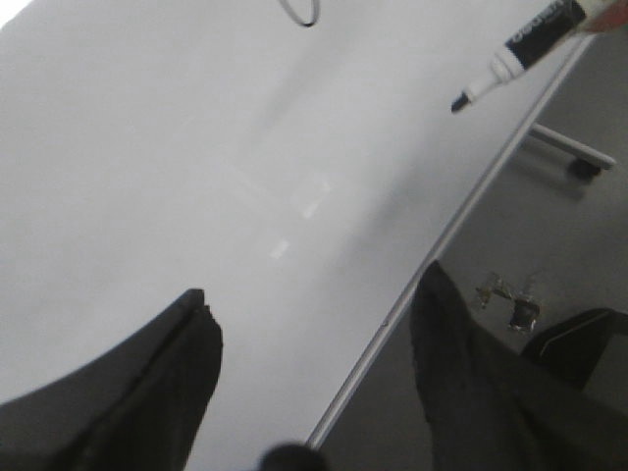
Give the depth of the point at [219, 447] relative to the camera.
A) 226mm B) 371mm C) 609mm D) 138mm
B
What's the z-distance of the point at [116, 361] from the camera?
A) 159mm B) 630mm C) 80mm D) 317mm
C
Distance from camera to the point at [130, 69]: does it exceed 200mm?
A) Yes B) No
A
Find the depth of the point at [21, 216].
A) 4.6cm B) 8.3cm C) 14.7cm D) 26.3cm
D
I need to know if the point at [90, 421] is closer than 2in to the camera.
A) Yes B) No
B
